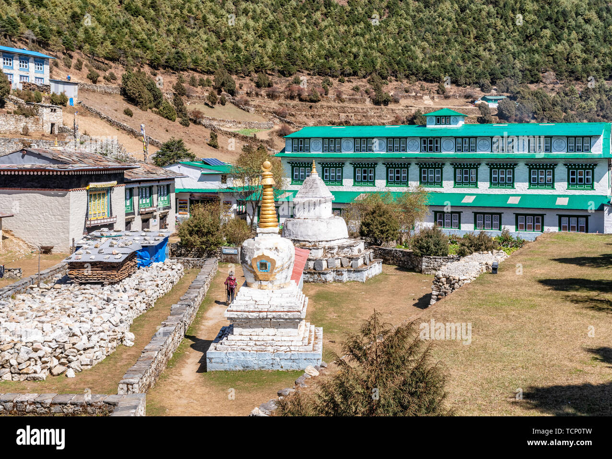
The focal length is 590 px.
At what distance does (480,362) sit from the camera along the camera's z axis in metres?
13.9

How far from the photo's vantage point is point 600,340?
14.9m

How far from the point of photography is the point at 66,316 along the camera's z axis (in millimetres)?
17711

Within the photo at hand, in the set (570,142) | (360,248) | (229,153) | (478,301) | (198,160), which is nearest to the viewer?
(478,301)

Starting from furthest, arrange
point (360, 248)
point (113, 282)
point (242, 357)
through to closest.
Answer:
point (360, 248) > point (113, 282) > point (242, 357)

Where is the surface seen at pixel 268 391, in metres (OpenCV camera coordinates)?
(-0.92, 3.94, 14.33)

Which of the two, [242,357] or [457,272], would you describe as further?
[457,272]

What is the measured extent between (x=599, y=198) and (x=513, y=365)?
32326mm

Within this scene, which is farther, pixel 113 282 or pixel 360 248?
pixel 360 248

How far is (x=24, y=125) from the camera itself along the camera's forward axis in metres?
59.5

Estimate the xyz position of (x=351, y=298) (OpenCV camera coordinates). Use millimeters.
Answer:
(2093, 3156, 26882)

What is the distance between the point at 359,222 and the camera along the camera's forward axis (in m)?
40.2

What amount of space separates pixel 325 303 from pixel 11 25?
234 feet

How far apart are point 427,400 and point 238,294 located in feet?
30.4

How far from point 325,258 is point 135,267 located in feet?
32.3

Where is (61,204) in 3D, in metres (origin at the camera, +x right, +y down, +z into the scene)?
(-13.14, -1.37, 31.58)

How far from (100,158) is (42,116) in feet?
93.9

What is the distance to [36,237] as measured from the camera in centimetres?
3166

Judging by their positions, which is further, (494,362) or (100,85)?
(100,85)

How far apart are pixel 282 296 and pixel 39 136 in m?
50.4

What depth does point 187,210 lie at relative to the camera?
52809 mm

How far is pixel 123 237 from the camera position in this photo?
87.9 feet
